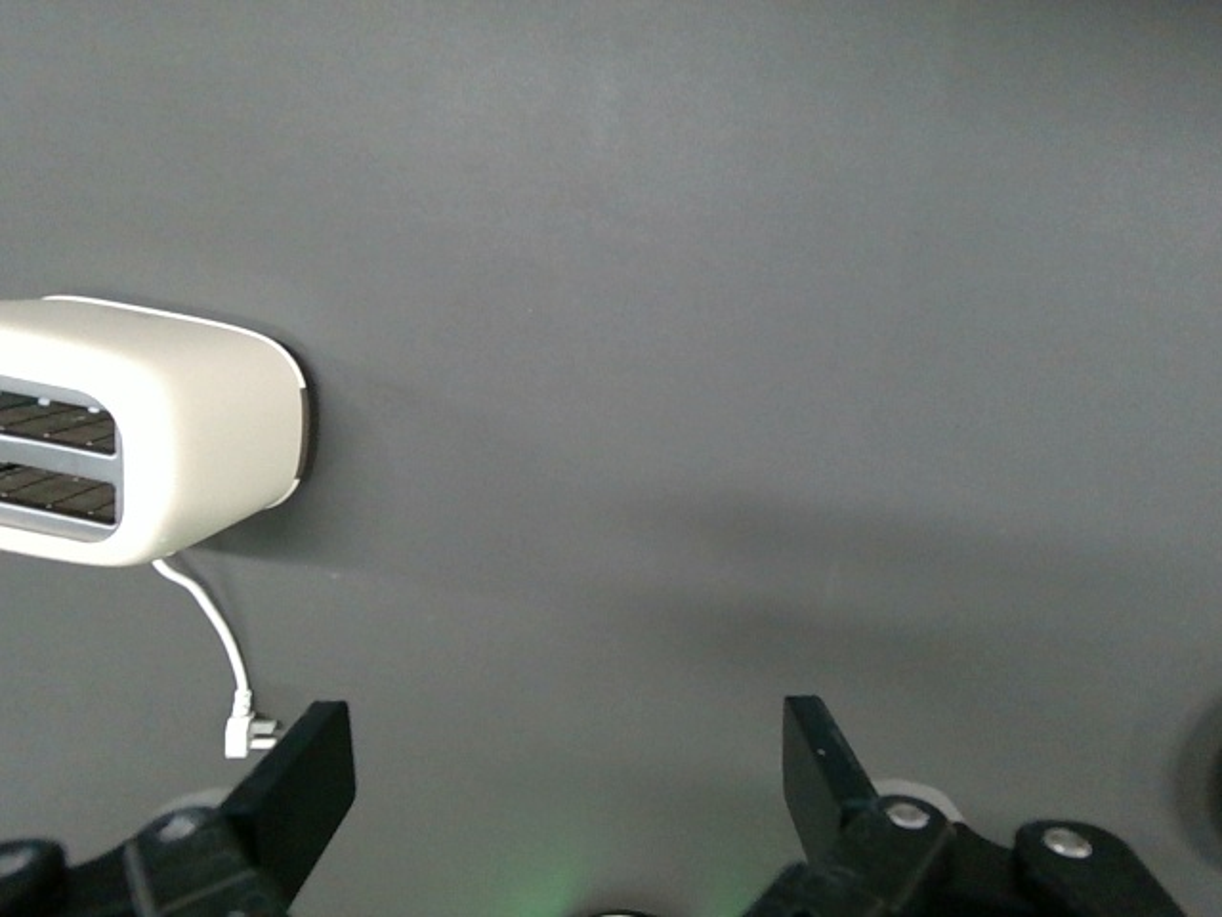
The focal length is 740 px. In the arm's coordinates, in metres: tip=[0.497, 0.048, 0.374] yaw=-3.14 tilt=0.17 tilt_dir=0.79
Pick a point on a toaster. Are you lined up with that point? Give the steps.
Toaster: at (146, 432)
Spot straight below the gripper: (664, 445)
Error right in the image ≈ -0.274 m
Error up in the image ≈ 0.036 m
Image right, in the arm's axes = (cos(yaw), sin(yaw)) = (cos(-3.14), sin(-3.14)) = (-1.000, -0.002)
Image up, in the arm's axes = (-sin(yaw), cos(yaw)) = (0.002, -1.000)
Move = error right × image right + error up × image up = -0.274 × (-1.000, -0.002) + 0.036 × (0.002, -1.000) = (0.274, -0.035) m
Target = tip + move = (0.497, 0.048) + (0.274, -0.035) = (0.771, 0.013) m
Length of the move = √(0.274² + (-0.035)²) = 0.276 m
Lined up (within 0.02 m)? 0.276 ≥ 0.02, so no
